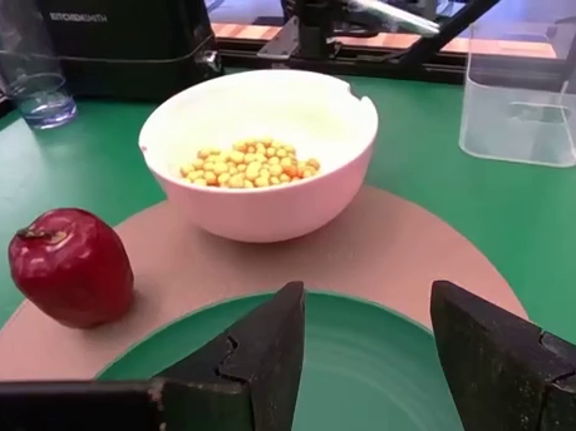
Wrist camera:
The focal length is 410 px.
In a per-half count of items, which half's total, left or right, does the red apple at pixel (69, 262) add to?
left
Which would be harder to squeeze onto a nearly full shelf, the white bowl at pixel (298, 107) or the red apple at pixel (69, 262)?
the white bowl
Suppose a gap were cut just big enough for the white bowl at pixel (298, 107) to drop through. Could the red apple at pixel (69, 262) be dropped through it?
yes
